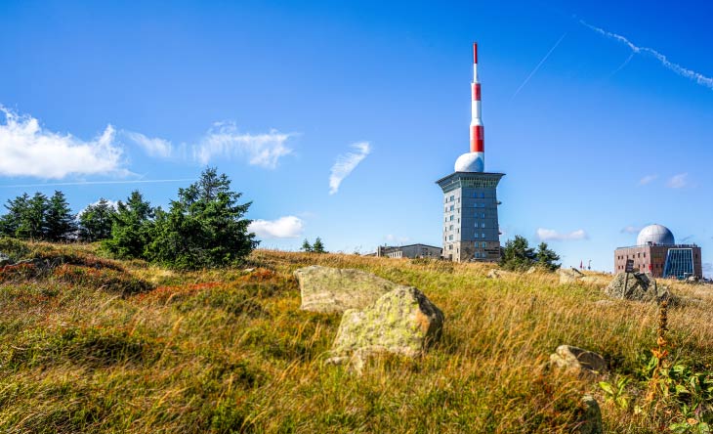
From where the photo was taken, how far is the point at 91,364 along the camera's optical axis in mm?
5027

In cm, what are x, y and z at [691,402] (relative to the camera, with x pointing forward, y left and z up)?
(595, -482, -266)

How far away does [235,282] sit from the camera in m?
12.3

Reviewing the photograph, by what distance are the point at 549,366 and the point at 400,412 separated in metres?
3.72

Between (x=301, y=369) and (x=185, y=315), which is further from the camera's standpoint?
(x=185, y=315)

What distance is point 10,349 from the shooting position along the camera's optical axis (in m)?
4.98

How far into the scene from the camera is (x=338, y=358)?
619 centimetres

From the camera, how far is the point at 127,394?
14.2 ft

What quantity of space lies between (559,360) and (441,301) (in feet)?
12.4

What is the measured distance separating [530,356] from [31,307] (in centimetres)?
945

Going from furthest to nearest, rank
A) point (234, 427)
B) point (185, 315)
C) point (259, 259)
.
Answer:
1. point (259, 259)
2. point (185, 315)
3. point (234, 427)

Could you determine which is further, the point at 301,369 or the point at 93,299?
the point at 93,299

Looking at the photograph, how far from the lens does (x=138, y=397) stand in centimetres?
418

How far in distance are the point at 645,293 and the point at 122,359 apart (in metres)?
16.9

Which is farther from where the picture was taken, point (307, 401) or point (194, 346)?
point (194, 346)

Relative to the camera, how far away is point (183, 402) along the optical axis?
14.2 feet

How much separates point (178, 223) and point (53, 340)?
45.0ft

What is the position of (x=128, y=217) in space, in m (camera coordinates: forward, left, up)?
(22.11, 12.20, -0.03)

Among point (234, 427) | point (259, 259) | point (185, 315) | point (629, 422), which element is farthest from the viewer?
point (259, 259)

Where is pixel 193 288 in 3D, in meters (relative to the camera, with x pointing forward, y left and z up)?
(11.53, 4.54, -2.00)

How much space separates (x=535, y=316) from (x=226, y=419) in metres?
7.77

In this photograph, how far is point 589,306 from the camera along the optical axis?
38.6ft

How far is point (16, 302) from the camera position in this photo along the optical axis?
8.43m
